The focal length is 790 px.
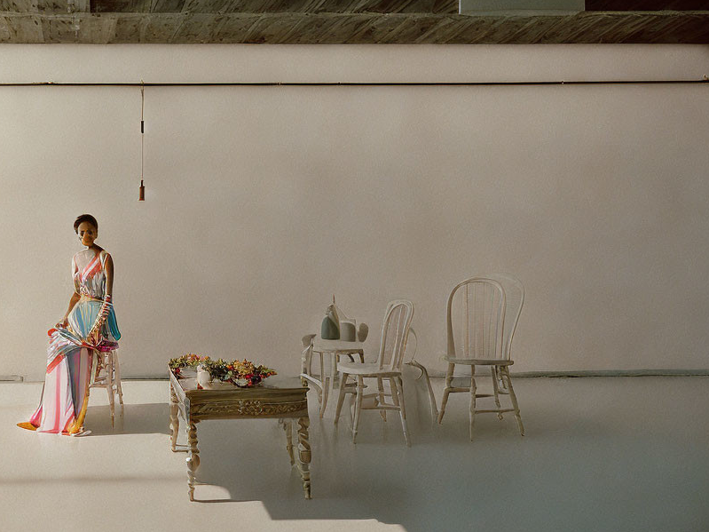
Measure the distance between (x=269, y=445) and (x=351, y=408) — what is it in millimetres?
756

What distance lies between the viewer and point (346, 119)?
824cm

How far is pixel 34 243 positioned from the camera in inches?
315

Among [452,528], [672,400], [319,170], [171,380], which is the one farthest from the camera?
[319,170]

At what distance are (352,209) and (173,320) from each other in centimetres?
219

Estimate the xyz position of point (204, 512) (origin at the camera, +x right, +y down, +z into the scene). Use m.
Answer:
(-0.70, 1.16, 3.69)

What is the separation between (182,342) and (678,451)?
498cm

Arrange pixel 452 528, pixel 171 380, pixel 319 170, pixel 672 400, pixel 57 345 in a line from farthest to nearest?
pixel 319 170 > pixel 672 400 > pixel 57 345 > pixel 171 380 > pixel 452 528

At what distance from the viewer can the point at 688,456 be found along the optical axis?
486 centimetres

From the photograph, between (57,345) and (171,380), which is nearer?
(171,380)

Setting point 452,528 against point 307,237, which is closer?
point 452,528

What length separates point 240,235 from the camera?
8177 mm

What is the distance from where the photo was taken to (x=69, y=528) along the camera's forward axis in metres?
3.47

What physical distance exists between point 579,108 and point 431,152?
5.43 feet

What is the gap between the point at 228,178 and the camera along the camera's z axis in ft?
26.7

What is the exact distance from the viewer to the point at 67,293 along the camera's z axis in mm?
8046

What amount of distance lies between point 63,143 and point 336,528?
5.86 meters

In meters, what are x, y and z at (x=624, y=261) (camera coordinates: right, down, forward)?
(2.89, -0.05, 8.46)

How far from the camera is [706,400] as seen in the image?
272 inches

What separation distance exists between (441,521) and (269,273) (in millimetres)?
4932

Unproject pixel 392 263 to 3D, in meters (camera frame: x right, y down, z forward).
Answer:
(0.40, -0.03, 8.32)

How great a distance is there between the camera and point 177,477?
14.3ft

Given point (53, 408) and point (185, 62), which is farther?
point (185, 62)
